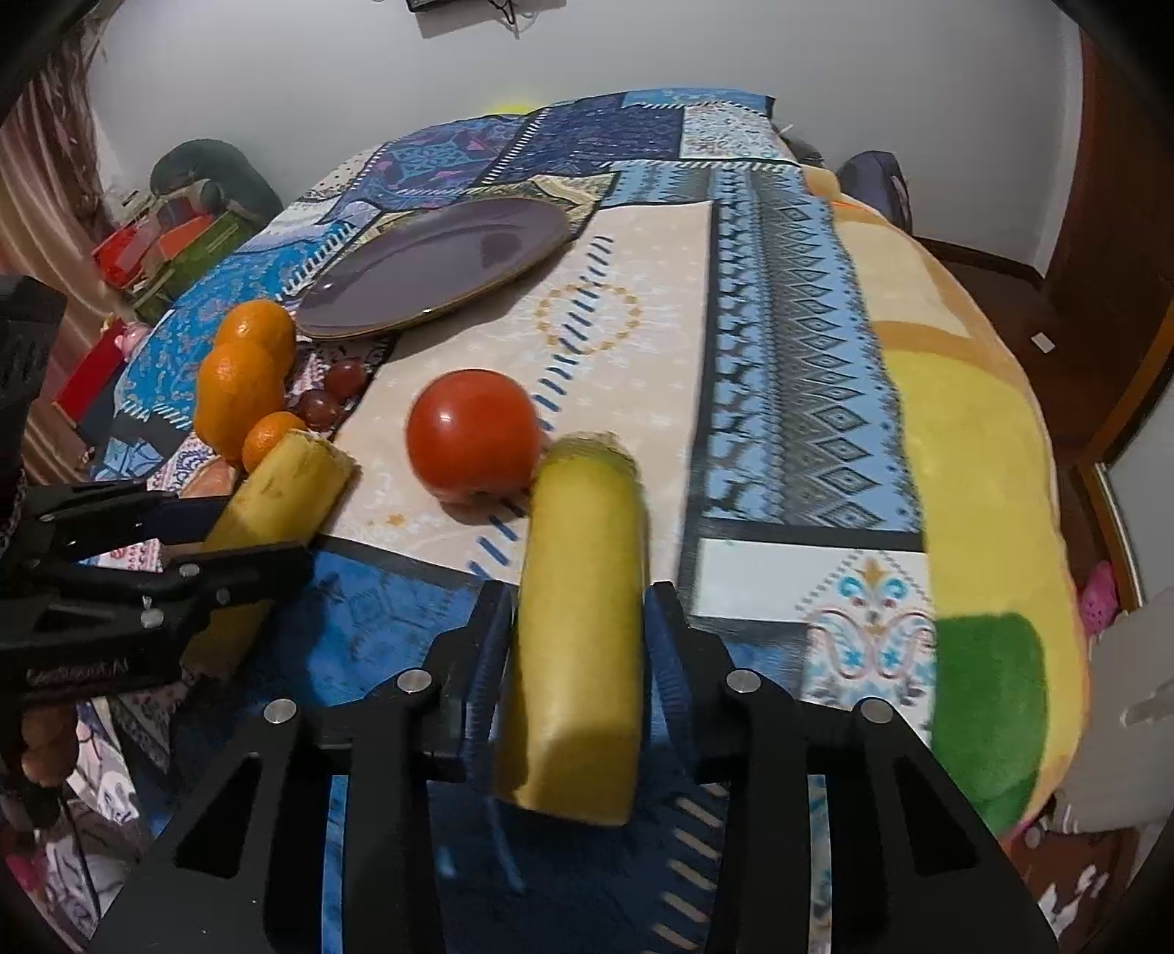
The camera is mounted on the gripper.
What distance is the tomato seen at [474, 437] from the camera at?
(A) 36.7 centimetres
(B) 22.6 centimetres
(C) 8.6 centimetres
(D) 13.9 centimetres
(D)

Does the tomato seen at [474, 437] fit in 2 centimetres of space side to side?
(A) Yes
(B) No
(B)

